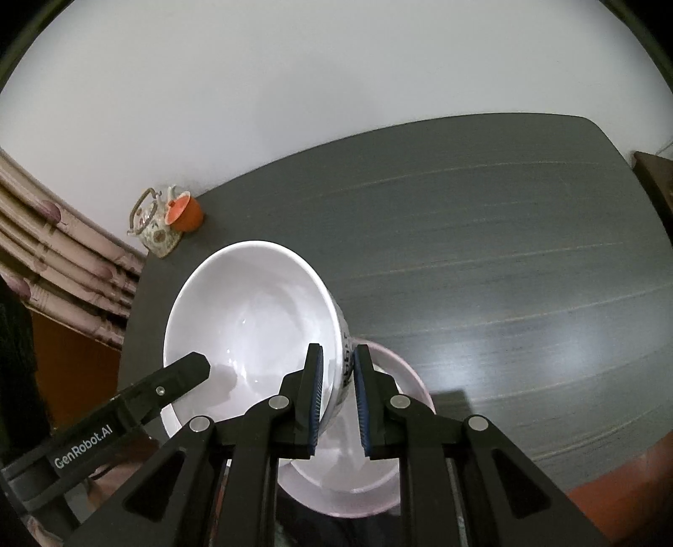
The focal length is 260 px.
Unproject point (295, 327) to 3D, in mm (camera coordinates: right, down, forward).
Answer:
(-25, 26, 157)

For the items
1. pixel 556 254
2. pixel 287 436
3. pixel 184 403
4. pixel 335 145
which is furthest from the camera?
pixel 335 145

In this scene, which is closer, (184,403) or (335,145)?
(184,403)

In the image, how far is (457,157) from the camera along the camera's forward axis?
1.076ft

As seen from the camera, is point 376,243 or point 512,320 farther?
point 376,243

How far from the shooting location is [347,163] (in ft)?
1.333

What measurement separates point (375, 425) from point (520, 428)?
221 millimetres

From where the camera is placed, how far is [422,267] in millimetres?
285

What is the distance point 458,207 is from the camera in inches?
11.65

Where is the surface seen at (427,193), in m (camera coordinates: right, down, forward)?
(0.124, -0.124, 0.322)

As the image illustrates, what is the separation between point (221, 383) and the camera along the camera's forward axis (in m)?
0.156

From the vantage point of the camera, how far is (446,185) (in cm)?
31.6

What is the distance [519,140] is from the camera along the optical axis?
11.65 inches

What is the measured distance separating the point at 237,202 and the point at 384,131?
32.1cm

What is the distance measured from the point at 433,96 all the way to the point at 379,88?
0.095 m

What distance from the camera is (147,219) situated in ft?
1.532

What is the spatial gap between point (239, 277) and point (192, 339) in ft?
0.190

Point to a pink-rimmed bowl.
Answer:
(404, 375)
